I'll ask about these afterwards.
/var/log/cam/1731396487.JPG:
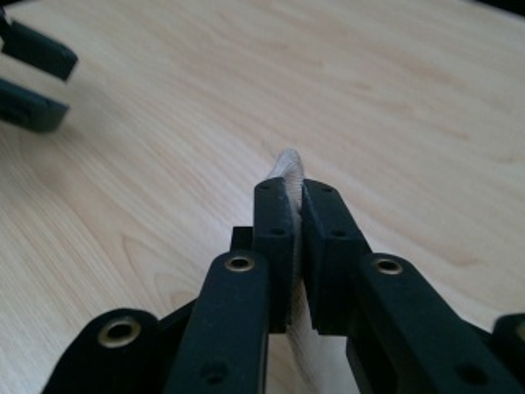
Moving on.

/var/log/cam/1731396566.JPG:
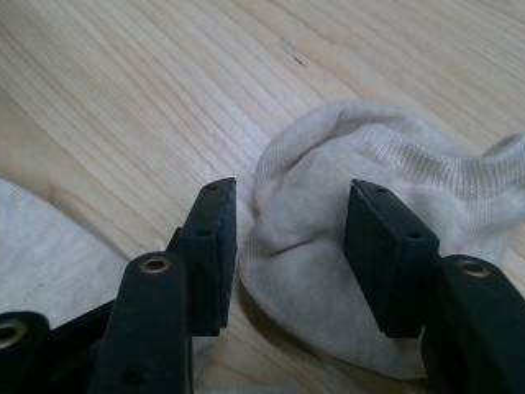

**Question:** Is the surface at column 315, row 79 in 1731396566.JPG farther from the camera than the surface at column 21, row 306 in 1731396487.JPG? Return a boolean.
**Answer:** false

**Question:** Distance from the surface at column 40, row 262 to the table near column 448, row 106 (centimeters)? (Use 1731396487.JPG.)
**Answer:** 30.4 cm

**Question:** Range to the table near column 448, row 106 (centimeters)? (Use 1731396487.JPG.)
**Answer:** 28.5 cm

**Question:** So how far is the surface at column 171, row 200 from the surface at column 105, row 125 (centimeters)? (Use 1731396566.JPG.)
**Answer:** 4.1 cm

